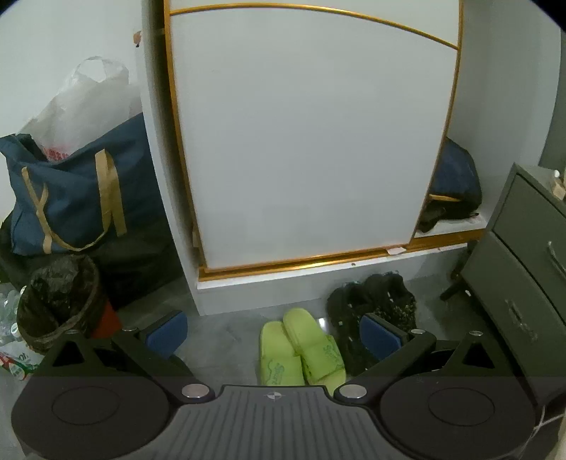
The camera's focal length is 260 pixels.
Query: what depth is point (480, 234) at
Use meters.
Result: 0.755 m
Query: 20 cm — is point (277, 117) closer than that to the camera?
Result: no
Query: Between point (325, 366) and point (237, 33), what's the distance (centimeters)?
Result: 64.7 cm
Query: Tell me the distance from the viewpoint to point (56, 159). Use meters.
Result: 0.547 m
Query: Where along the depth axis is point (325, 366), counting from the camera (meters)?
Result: 0.535 m
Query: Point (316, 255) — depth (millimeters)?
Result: 654 mm
